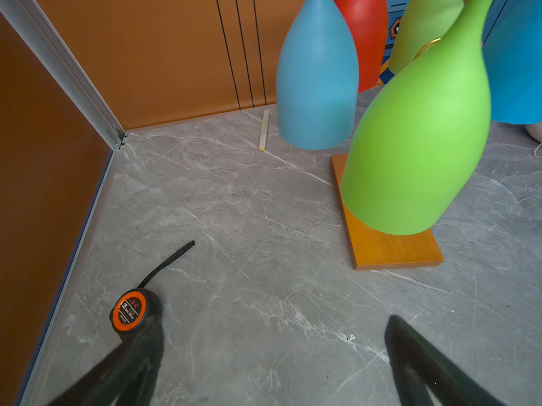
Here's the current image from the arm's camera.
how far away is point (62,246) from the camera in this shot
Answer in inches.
16.2in
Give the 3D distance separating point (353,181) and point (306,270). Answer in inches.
8.1in
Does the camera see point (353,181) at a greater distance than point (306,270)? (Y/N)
N
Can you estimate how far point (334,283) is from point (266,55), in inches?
19.5in
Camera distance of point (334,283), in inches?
13.0in
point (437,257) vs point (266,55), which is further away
point (266,55)
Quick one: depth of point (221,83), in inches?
22.6in
